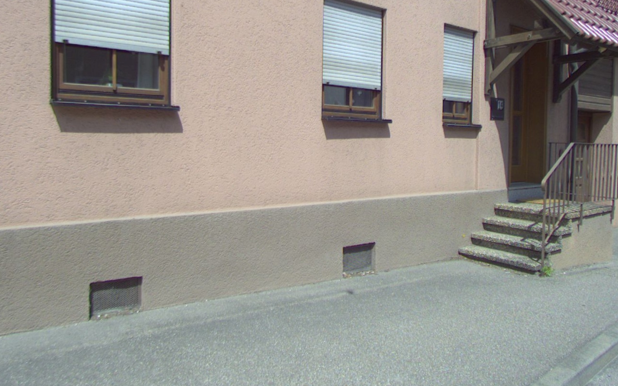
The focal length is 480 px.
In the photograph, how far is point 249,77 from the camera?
14.0 ft

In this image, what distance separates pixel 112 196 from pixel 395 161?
3.17m

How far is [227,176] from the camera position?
424cm

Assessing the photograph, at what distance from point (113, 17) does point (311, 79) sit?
1938 mm

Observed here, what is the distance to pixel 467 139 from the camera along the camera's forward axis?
632 centimetres

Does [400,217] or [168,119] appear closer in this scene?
[168,119]

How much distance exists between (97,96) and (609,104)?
29.9ft

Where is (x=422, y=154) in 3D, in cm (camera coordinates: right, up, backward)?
(135, 45, -579)

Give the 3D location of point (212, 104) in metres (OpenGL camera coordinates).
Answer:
(-0.84, 0.74, -4.07)

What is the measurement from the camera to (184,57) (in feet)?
12.7

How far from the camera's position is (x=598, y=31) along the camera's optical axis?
5.65m

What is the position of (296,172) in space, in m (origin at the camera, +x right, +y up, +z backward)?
(-0.13, 0.19, -4.68)

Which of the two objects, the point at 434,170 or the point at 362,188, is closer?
the point at 362,188

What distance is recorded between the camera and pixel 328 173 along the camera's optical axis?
492 cm

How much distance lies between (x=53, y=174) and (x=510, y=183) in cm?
589

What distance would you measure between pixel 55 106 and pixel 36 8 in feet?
2.21

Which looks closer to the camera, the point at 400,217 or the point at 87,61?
the point at 87,61

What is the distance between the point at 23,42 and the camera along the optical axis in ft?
10.4

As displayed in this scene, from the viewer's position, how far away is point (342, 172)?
5046mm

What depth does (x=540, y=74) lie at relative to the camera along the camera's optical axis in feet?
24.6

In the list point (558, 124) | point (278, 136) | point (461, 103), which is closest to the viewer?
point (278, 136)

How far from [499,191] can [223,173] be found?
4.25 m

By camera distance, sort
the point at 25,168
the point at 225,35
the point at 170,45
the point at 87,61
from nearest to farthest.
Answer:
the point at 25,168 → the point at 87,61 → the point at 170,45 → the point at 225,35
